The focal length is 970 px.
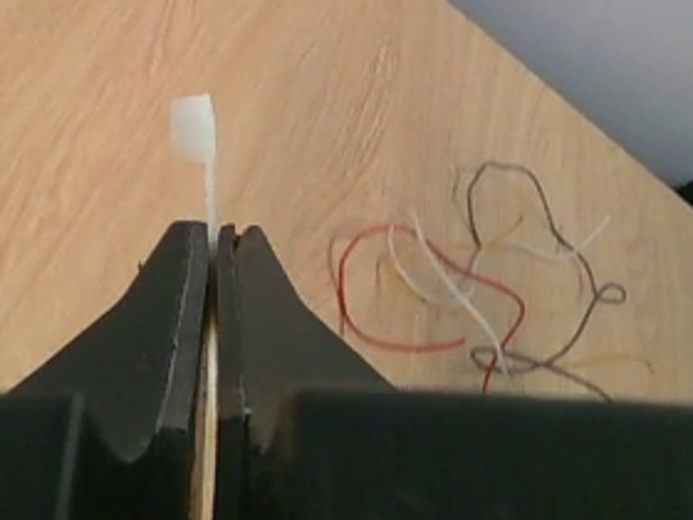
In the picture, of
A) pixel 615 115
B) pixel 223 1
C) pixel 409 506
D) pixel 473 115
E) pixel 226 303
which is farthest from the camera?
pixel 615 115

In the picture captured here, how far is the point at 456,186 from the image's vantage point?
561 mm

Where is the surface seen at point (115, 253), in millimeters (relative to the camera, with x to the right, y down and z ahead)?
(-84, -2, 346)

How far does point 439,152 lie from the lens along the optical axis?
573mm

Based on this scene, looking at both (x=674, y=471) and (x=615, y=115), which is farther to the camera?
(x=615, y=115)

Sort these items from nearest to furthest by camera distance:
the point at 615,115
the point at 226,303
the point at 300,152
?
1. the point at 226,303
2. the point at 300,152
3. the point at 615,115

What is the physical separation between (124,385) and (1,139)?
0.279 meters

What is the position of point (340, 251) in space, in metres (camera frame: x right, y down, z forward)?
(-0.004, -0.005, 0.444)

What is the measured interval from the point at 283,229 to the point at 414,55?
25.0 cm

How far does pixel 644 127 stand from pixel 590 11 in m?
0.121

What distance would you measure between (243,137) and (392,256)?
90mm

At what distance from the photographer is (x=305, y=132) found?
1.591 feet

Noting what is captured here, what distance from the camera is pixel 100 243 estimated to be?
34.3 cm

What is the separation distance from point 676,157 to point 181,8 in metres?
0.553

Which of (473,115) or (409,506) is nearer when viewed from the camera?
(409,506)

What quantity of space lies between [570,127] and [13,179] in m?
0.508

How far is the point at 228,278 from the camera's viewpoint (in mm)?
115

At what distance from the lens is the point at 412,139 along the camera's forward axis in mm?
557

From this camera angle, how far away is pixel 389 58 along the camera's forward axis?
604 millimetres

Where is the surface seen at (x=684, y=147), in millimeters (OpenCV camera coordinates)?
(289, -100, 877)

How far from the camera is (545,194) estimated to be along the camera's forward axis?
25.09 inches

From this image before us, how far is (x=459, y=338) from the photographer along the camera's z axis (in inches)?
18.50

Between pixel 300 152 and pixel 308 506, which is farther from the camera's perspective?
pixel 300 152
